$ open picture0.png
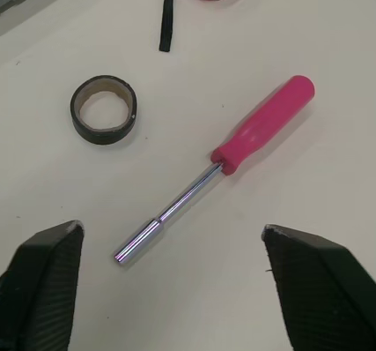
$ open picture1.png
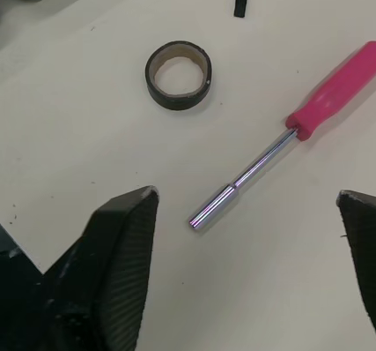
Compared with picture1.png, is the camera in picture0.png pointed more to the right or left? right
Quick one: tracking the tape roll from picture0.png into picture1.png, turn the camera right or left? right
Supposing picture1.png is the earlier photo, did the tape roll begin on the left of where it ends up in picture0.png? no
